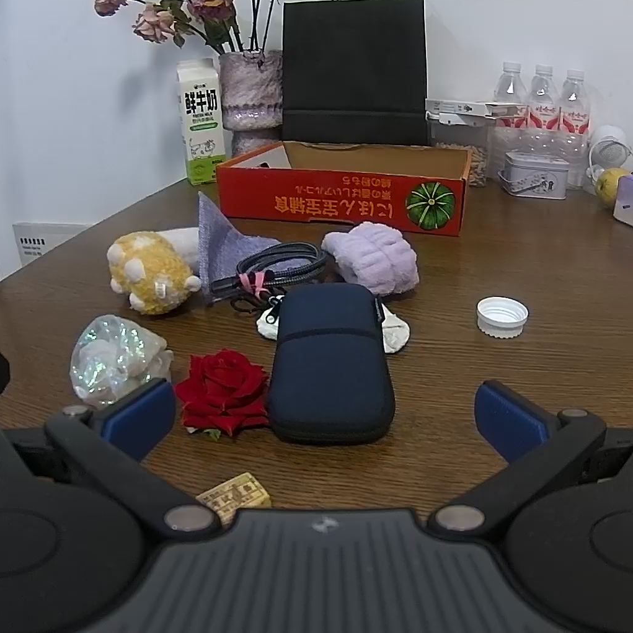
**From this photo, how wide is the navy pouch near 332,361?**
Around 69 millimeters, I'd say.

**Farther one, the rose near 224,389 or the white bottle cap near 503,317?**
The white bottle cap.

